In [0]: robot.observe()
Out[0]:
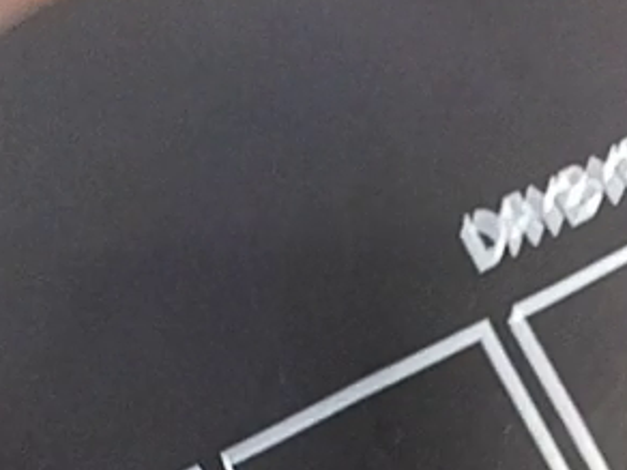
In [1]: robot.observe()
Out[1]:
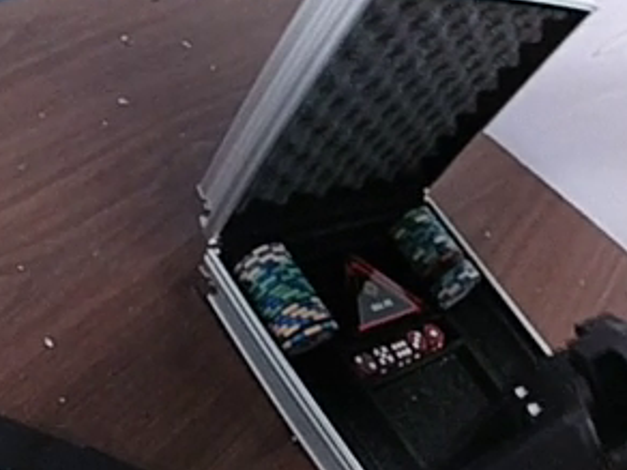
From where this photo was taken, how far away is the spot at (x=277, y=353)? about 16.0 inches
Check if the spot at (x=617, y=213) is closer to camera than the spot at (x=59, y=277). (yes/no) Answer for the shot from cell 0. yes
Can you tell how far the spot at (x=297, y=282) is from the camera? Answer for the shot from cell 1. about 17.1 inches
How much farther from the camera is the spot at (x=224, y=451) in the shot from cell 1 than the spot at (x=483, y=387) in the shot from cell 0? 9.0 inches
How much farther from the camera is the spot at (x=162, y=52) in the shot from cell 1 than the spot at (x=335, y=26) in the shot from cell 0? 16.1 inches
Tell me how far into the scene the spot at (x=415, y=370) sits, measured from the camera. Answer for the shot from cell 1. about 18.4 inches
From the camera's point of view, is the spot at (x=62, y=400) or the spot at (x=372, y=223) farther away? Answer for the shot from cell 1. the spot at (x=372, y=223)
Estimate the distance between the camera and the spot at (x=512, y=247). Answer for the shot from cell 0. about 6.5 inches
